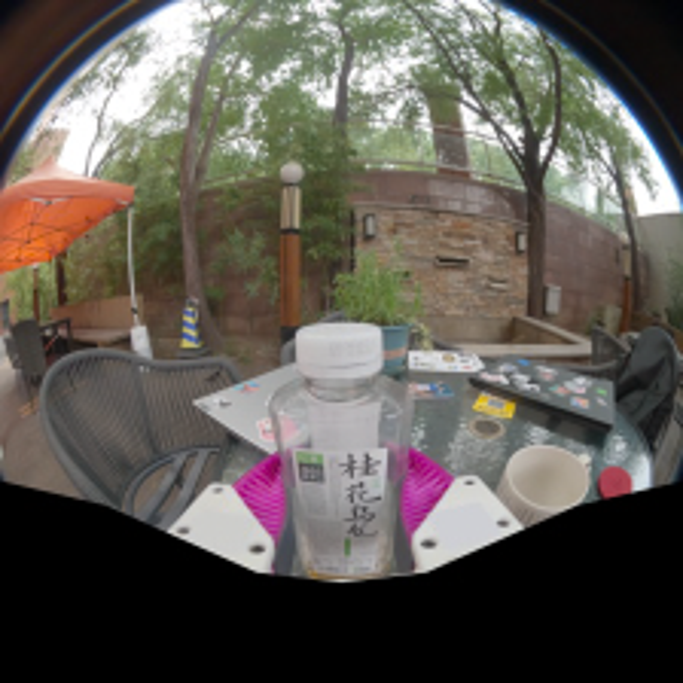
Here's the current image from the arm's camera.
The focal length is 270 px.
<question>Please report the distance between the lens and the stone wall near (458, 245). Report lengths in m. Leave out the unit.</question>
<answer>3.1</answer>
<question>What's the z-distance of the lamp post near (294, 245) from the camera, in m? Leave out the unit.</question>
<answer>2.4</answer>
<question>Which is closer to where the photo was taken from, the white cup near (544, 477) or point (461, 245)?</question>
<answer>white cup near (544, 477)</answer>
<question>Guess how far point (169, 361) is from the lens. Report lengths in m. Leave out the unit.</question>
<answer>0.7</answer>
<question>From the camera's point of view, is point (178, 175) or point (413, 352) farther away?</question>
<answer>point (178, 175)</answer>
<question>What distance is point (163, 297) from the camera at, in m? Leave out the unit.</question>
<answer>3.1</answer>
